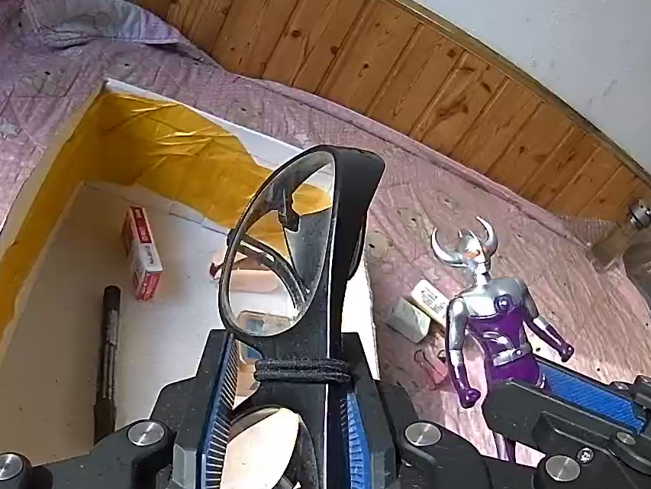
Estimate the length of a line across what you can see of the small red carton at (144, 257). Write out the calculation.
Real size ≈ 7.9 cm
Endpoints: (136, 205), (151, 298)
Size in pixels = √((151 - 136)² + (298 - 205)²) = 94 px
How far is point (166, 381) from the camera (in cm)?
32.9
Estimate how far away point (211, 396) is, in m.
0.091
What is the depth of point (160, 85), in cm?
60.1
